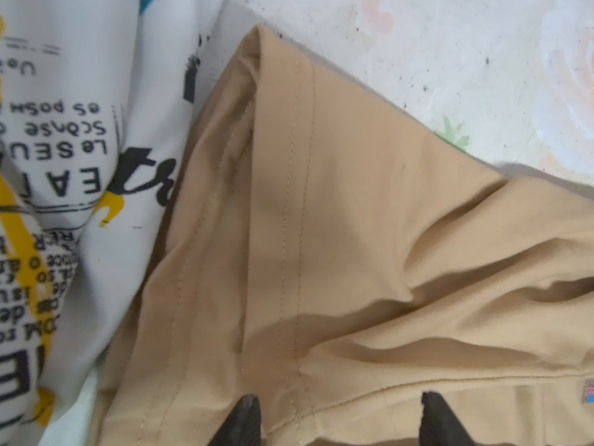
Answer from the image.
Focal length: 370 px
(1) To drag the printed garment at column 24, row 13 away from the centre of the photo, which way should it be pulled, left or right?
Solution: Left
(2) To slide the printed garment at column 24, row 13 toward the centre of the photo, which side of it should I push, right or left?
Solution: Left
